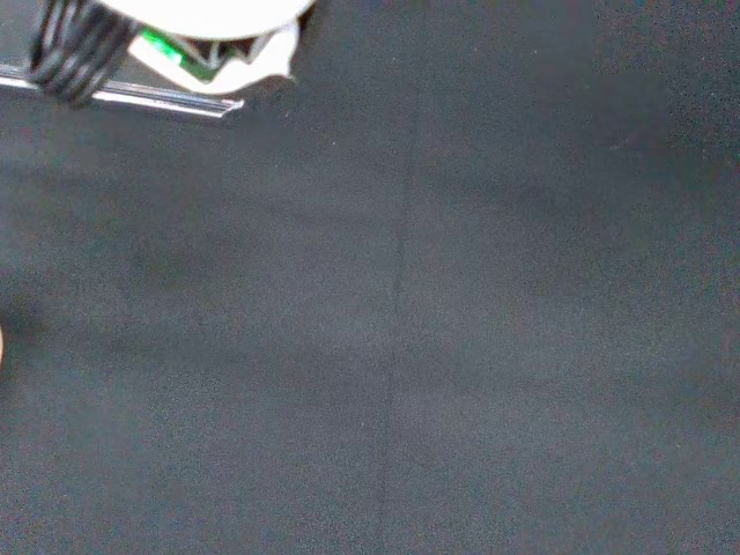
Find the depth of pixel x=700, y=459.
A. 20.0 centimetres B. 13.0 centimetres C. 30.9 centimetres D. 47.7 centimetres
C.
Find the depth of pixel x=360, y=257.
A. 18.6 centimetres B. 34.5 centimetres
B.
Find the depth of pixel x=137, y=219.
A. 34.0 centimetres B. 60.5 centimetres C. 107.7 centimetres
A.
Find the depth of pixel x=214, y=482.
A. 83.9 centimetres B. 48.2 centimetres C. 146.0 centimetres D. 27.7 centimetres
D.
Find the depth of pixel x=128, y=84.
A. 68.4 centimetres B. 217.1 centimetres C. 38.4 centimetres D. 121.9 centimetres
C.
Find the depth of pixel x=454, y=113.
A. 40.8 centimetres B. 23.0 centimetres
A.
